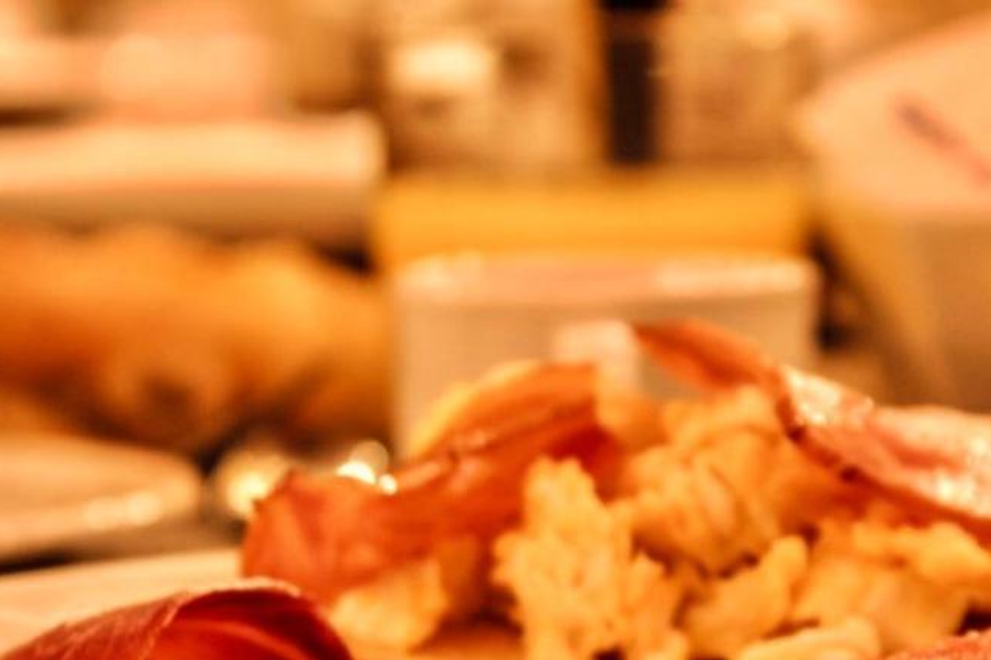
Prompt: Judging from the image, how far is the scrambled egg located at (739, 559) from the cured ham slice located at (892, 434)?
Response: 0.025 m

Prompt: what depth is the cured ham slice located at (892, 434) at
Response: 0.442 m

Prompt: Is the small white cup located at (582, 309) located more distant from the camera compared to the scrambled egg located at (739, 559)? (yes/no)
Response: yes

